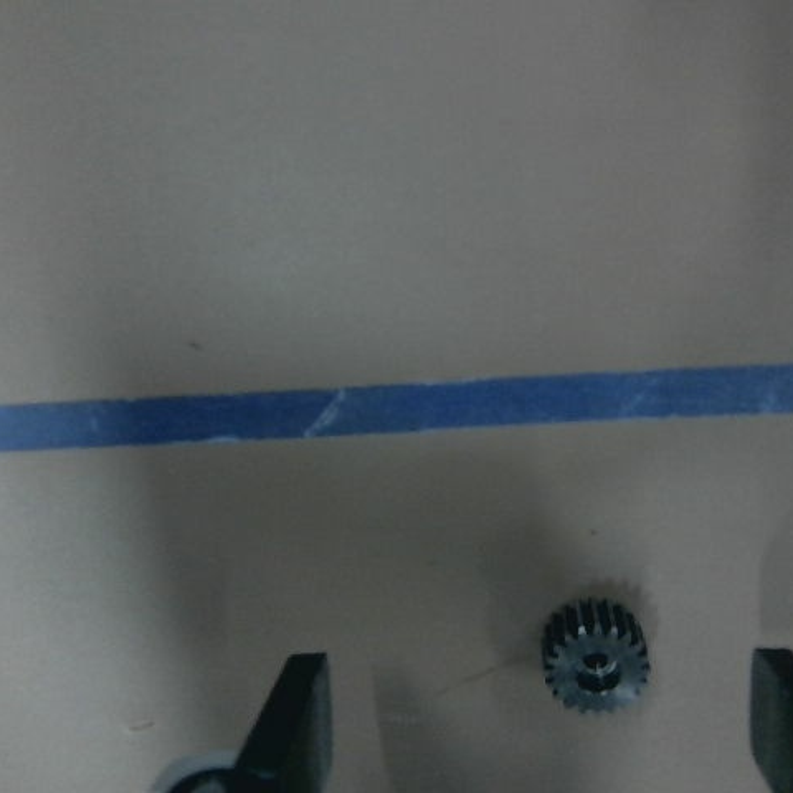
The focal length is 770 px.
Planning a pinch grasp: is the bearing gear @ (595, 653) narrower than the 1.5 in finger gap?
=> Yes.
